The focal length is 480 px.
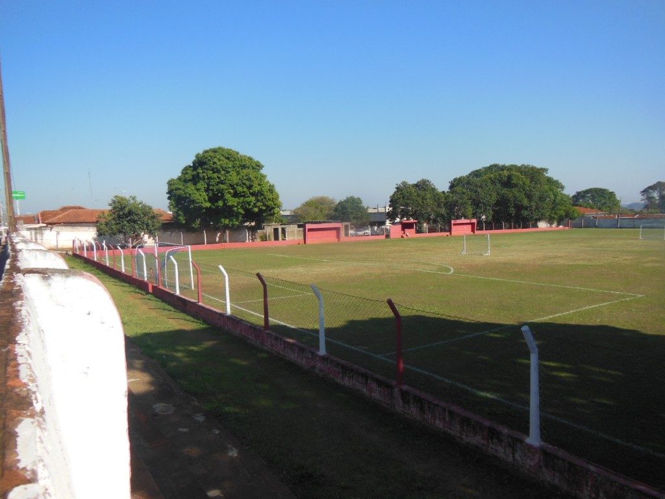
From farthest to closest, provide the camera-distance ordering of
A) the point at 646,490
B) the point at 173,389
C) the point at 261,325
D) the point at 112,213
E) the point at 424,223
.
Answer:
the point at 424,223, the point at 112,213, the point at 261,325, the point at 173,389, the point at 646,490

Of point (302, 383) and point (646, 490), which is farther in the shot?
point (302, 383)

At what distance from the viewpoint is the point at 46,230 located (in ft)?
141

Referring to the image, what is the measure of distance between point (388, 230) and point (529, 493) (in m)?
56.0

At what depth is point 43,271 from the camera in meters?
2.15

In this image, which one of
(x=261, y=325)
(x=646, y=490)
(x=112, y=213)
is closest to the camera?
(x=646, y=490)

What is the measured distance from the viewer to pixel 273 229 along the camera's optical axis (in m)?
53.6

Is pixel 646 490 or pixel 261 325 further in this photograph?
pixel 261 325

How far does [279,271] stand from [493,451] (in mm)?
18696

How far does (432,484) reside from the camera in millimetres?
4535

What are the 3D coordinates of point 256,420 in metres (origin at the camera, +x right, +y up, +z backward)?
(-0.94, -2.11, -6.00)

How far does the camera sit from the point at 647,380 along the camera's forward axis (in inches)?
271

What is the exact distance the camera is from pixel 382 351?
333 inches

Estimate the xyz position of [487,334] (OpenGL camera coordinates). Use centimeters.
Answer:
(306, -168, -959)

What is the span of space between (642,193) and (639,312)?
756 inches

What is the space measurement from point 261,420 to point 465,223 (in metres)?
62.9

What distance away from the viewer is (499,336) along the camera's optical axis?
937cm

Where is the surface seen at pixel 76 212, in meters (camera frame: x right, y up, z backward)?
(-28.04, 4.03, -53.19)

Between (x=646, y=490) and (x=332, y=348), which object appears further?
(x=332, y=348)

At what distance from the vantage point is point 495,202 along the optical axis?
7438 centimetres

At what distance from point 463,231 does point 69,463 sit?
220ft

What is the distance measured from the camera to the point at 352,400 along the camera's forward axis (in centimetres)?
657

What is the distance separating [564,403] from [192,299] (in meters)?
9.95
